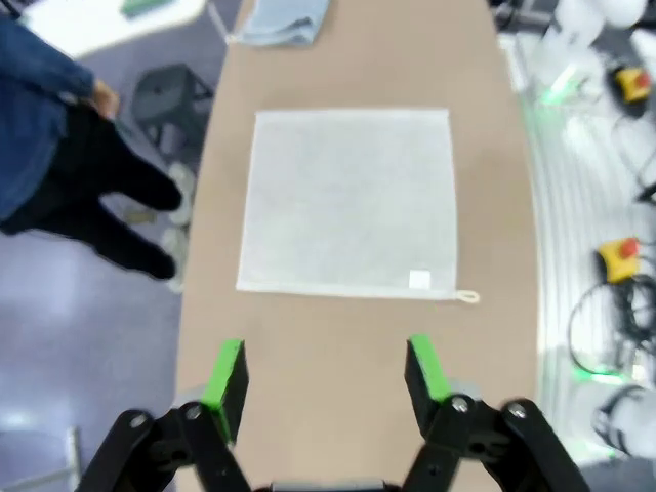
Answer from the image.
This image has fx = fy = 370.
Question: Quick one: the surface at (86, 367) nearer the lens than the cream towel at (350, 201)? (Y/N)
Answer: N

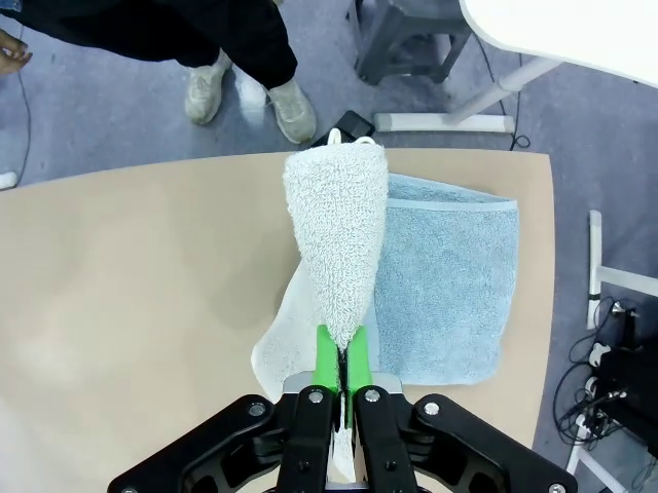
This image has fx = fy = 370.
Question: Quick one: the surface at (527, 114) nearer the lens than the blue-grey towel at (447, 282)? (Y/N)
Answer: N

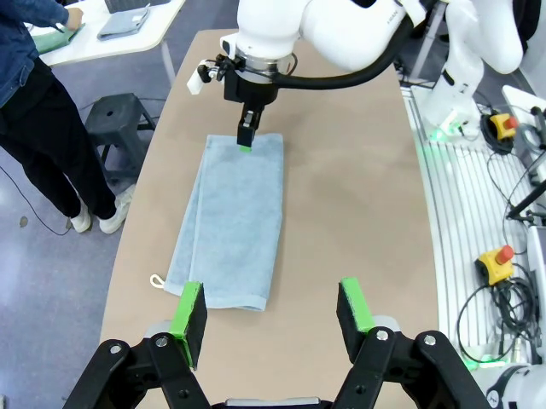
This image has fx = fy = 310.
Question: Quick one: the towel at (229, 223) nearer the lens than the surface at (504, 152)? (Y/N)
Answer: Y

